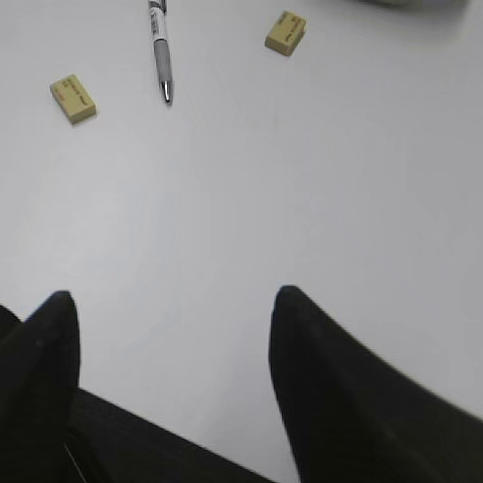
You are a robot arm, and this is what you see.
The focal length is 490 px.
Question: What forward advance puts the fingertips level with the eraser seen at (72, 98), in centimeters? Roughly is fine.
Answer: 27 centimeters.

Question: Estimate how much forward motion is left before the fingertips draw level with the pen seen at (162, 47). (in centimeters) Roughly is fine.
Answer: 31 centimeters.

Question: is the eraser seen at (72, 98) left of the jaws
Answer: Yes.

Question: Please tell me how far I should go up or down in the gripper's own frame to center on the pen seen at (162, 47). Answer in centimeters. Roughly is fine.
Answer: Up by 4 centimeters.

